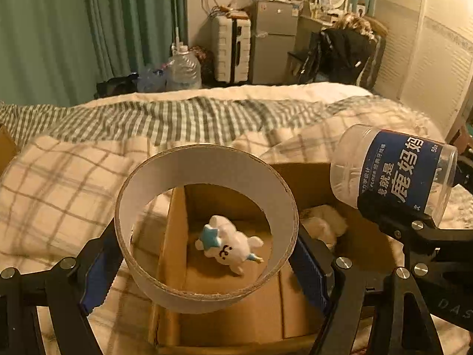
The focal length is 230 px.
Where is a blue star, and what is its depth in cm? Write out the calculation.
Position in the image: (208, 236)
Opposite edges: (205, 224), (212, 247)
Span in the image = √((212 − 205)² + (247 − 224)²) = 24 px
Actual span ≈ 2.7 cm
Distance = focal length × actual span / span in the image = 230 × 2.7 / 24 = 25.9 cm
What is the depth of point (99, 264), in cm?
7.5
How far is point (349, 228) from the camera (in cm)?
23.5
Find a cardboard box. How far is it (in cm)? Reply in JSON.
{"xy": [274, 320], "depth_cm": 20.2}
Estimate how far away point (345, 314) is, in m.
0.047
